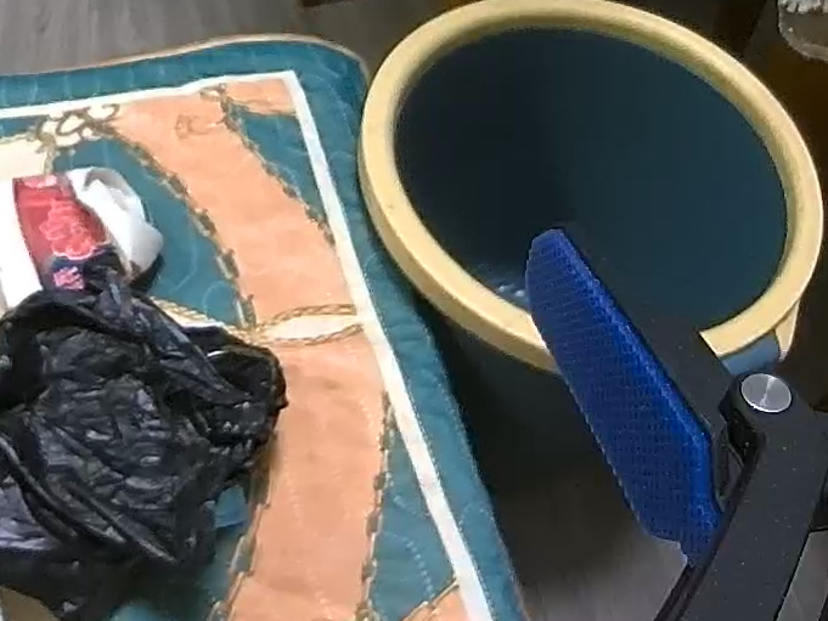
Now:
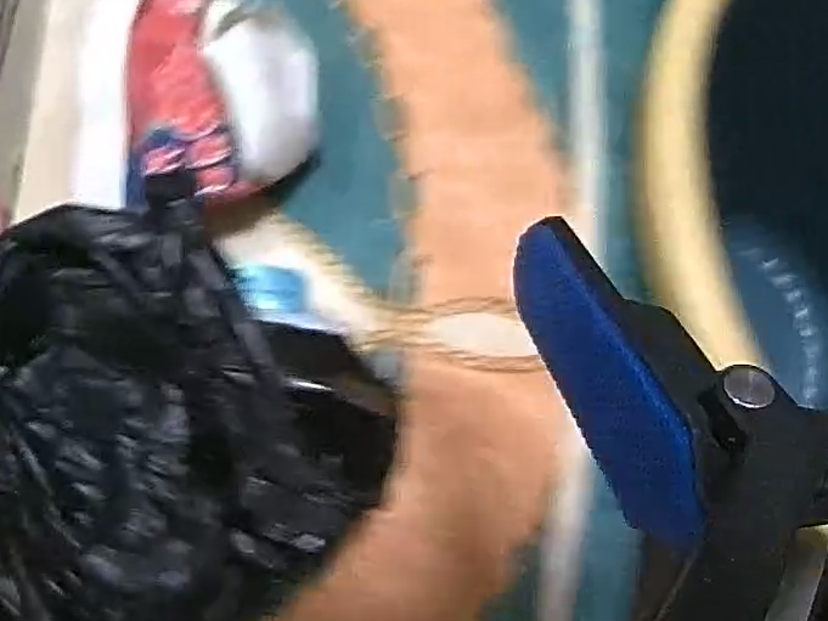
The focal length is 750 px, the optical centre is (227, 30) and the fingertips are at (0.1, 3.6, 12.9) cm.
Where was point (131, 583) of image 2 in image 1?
[159, 485]
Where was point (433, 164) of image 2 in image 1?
[236, 244]
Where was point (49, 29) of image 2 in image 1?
out of view
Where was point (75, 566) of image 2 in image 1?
[123, 487]
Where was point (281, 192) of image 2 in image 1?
[146, 282]
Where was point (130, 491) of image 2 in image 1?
[137, 440]
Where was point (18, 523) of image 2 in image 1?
[78, 477]
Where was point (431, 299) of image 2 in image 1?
[262, 318]
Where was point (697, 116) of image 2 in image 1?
[397, 170]
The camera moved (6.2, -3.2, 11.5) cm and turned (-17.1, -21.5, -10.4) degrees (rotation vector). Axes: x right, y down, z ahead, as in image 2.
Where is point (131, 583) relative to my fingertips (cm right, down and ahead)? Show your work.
In image 1: (159, 485)
Lens distortion: too large to triangulate
Depth by eye ≈ 12.0 cm
Right of the camera ≈ -1.9 cm
Down from the camera ≈ 11.2 cm
From the fingertips = (right, down, depth) - fingertips = (-1.9, 11.2, 12.0) - (0.1, 3.6, 12.9) = (-2.0, 7.6, -0.9) cm
Is that point where the fingertips would close? no
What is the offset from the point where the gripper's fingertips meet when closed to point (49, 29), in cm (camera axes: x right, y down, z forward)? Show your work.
In image 1: out of view, so can't triangulate
Depth by eye ≈ 28.9 cm
Right of the camera = (x - centre x) · depth / focal length = (49 - 227) · 28.9 / 750 = -6.9 cm
Down from the camera = (y - centre y) · depth / focal length = (29 - 30) · 28.9 / 750 = 0.0 cm
From the fingertips = (right, down, depth) - fingertips = (-6.9, 0.0, 28.9) - (0.1, 3.6, 12.9) = (-7.0, -3.6, 16.0) cm
Is that point where the fingertips would close? no
